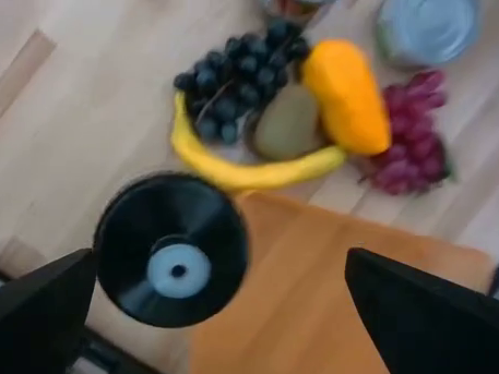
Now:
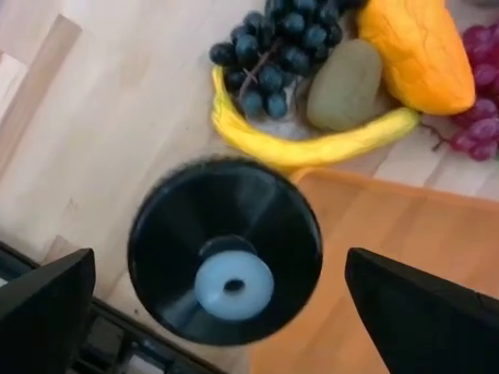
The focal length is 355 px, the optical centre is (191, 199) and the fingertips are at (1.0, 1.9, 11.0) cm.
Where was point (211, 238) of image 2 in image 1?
[162, 234]
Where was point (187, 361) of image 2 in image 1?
[131, 364]
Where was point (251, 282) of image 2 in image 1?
[193, 268]
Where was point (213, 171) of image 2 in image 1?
[169, 183]
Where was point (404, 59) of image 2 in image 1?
[336, 105]
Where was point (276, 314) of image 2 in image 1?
[213, 297]
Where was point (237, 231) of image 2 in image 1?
[183, 230]
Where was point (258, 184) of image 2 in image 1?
[202, 194]
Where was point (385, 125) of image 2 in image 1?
[319, 159]
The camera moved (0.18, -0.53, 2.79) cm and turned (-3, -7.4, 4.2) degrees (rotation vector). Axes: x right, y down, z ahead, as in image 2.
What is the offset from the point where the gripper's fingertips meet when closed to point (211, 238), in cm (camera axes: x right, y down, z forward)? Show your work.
In image 1: (162, 234)
Lens distortion: small
Corrected for the turn = (162, 234) rotated by (3, 7.4, -4.2) degrees = (210, 216)
Shift in y = 216 - 238 = -22 px
Pixels from centre = 216 - 199 = 17 px
Depth = (focal length * move down - pixels from centre * move ahead) / shift = (355 * (-0.53) - 17 * 2.79) / (-22) = (-188.15 - 47.43) / (-22) = -235.58 / (-22) = 10.7 cm
Right of the camera = (x - centre x) * depth / focal length = (211 - 191) * 10.7 / 355 = 0.6 cm
Down from the camera = (y - centre y) * depth / focal length = (238 - 199) * 10.7 / 355 = 1.2 cm
Offset = (right, down, depth) - fingertips = (0.6, 1.2, 10.7) - (1.0, 1.9, 11.0) = (-0.4, -0.7, -0.3) cm
Is that point where the fingertips would close? yes
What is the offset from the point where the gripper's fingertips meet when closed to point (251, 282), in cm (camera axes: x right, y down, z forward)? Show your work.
In image 1: (193, 268)
Lens distortion: small
Corrected for the turn = (193, 268) rotated by (3, 7.4, -4.2) degrees = (243, 247)
Shift in y = 247 - 282 = -35 px
Pixels from centre = 247 - 199 = 48 px
Depth = (focal length * move down - pixels from centre * move ahead) / shift = (355 * (-0.53) - 48 * 2.79) / (-35) = (-188.15 - 133.92) / (-35) = -322.07 / (-35) = 9.2 cm
Right of the camera = (x - centre x) * depth / focal length = (251 - 191) * 9.2 / 355 = 1.6 cm
Down from the camera = (y - centre y) * depth / focal length = (282 - 199) * 9.2 / 355 = 2.2 cm
Offset = (right, down, depth) - fingertips = (1.6, 2.2, 9.2) - (1.0, 1.9, 11.0) = (0.6, 0.3, -1.8) cm
Is that point where the fingertips would close? yes
